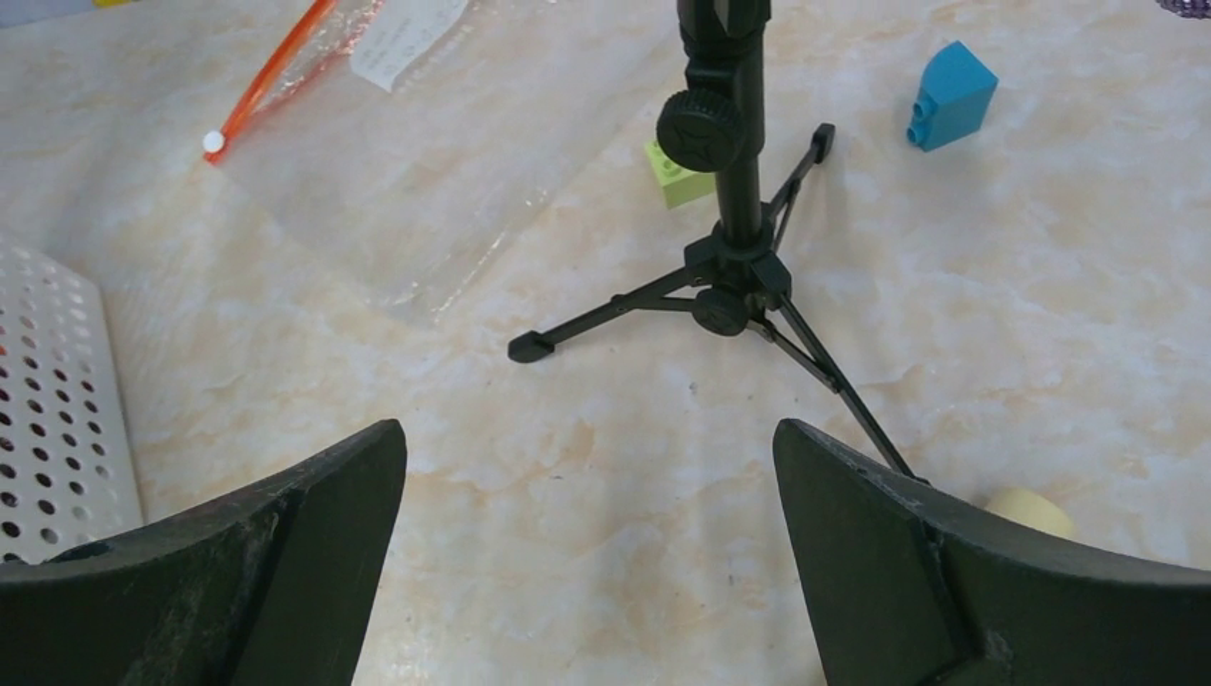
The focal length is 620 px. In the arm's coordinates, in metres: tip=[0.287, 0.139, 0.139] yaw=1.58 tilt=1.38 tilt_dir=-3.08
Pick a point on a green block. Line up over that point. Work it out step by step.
Green block: at (674, 186)
Where the gripper would land: (670, 540)
Offset right in the picture ~ 0.015 m
Offset up in the picture ~ 0.170 m
Picture right, in the arm's axes = (cos(yaw), sin(yaw)) = (cos(1.58), sin(1.58)) = (-0.009, 1.000)
Picture up, in the arm's axes = (-sin(yaw), cos(yaw)) = (-1.000, -0.009)
Move = offset right * picture right + offset up * picture up = 0.015 * (-0.009, 1.000) + 0.170 * (-1.000, -0.009) = (-0.170, 0.013) m
Goal = tip + move = (0.287, 0.139) + (-0.170, 0.013) = (0.117, 0.152) m
Length of the move = sqrt((-0.170)**2 + 0.013**2) = 0.170 m
Lined up before moving (within 0.02 m)? 0.170 >= 0.02, so no
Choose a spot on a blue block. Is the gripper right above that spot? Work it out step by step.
Blue block: at (956, 92)
Where the gripper would land: (670, 540)
Offset right in the picture ~ 0.148 m
Offset up in the picture ~ 0.184 m
Picture right, in the arm's axes = (cos(yaw), sin(yaw)) = (cos(1.58), sin(1.58)) = (-0.009, 1.000)
Picture up, in the arm's axes = (-sin(yaw), cos(yaw)) = (-1.000, -0.009)
Move = offset right * picture right + offset up * picture up = 0.148 * (-0.009, 1.000) + 0.184 * (-1.000, -0.009) = (-0.185, 0.146) m
Goal = tip + move = (0.287, 0.139) + (-0.185, 0.146) = (0.102, 0.285) m
Length of the move = sqrt((-0.185)**2 + 0.146**2) = 0.236 m
Lined up (within 0.02 m)? 0.236 >= 0.02, so no
